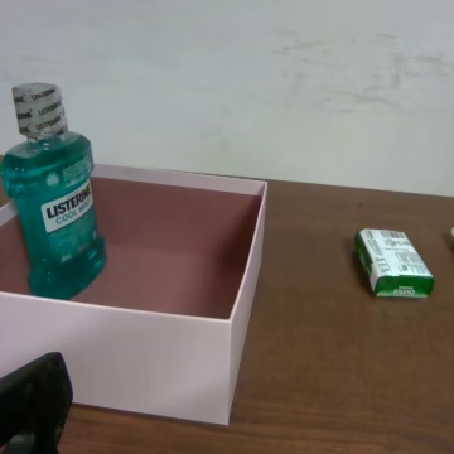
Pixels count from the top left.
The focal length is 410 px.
Based on this wrist cam shot, is the teal mouthwash bottle left of where the TCP is now? Reply YES or NO.
Answer:
YES.
what's the forward distance to the teal mouthwash bottle from the fingertips along the tool axis
Tell me briefly.
Answer:
Approximately 212 mm.
